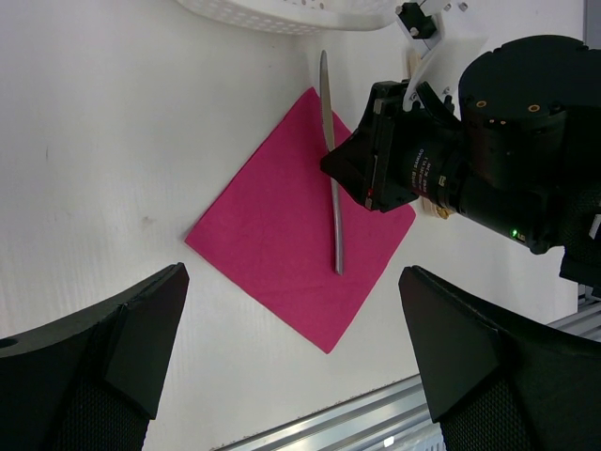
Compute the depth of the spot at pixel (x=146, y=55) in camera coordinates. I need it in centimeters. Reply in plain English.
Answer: The spot at pixel (x=146, y=55) appears at a camera distance of 29.7 cm.
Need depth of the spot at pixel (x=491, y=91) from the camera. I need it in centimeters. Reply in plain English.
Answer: The spot at pixel (x=491, y=91) appears at a camera distance of 16.8 cm.
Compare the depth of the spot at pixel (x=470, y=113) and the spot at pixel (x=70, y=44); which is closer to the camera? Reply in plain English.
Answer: Measured from the camera, the closer of the spot at pixel (x=470, y=113) and the spot at pixel (x=70, y=44) is the spot at pixel (x=470, y=113).
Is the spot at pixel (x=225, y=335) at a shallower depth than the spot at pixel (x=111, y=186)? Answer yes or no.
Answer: no
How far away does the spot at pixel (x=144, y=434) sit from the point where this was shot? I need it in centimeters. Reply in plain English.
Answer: The camera is separated from the spot at pixel (x=144, y=434) by 10.8 cm.
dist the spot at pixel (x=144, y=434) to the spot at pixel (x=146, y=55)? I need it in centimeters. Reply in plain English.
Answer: Going straight from the spot at pixel (x=144, y=434) to the spot at pixel (x=146, y=55) covers 28.7 cm.
